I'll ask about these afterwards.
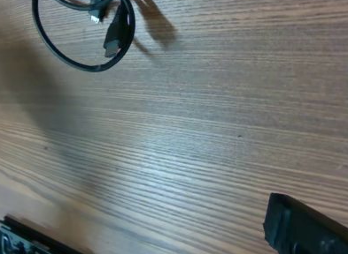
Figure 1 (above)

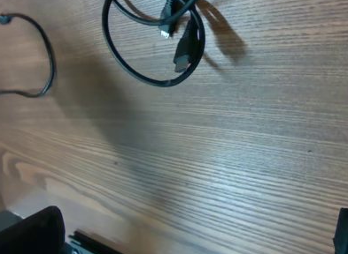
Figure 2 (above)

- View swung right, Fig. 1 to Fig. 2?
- no
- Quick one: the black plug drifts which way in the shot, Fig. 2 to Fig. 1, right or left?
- left
